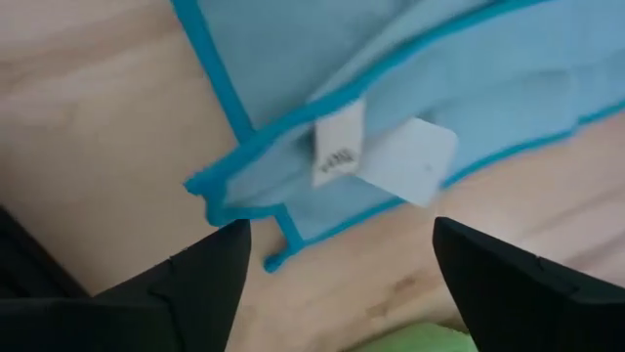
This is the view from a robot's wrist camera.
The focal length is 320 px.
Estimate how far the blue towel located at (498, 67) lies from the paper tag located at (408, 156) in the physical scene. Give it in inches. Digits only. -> 3
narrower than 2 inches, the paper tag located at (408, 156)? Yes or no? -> Yes
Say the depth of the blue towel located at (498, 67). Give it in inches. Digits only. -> 6
